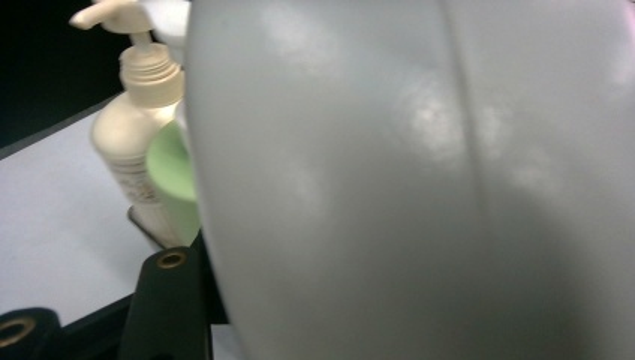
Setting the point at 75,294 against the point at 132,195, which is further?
the point at 75,294

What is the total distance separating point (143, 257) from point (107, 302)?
0.166ft

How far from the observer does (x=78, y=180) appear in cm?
39.8

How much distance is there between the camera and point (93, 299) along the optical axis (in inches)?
12.16

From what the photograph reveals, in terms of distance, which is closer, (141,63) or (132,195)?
(141,63)

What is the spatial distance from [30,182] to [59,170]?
3.1 cm

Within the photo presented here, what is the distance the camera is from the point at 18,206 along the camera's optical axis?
371 mm

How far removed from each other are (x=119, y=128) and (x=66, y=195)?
0.828ft

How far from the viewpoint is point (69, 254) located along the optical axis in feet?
1.103

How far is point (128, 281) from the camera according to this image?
12.68 inches

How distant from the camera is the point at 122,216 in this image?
369 millimetres

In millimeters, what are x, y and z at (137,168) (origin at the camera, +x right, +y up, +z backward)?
(-117, 7, -210)

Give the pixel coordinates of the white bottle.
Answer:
(418, 186)

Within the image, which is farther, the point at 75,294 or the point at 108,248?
the point at 108,248

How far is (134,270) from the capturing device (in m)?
0.329

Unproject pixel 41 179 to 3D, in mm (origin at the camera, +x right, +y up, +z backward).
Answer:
(-339, 0, -397)

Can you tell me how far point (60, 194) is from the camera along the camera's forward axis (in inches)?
15.10

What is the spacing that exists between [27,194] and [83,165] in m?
0.064
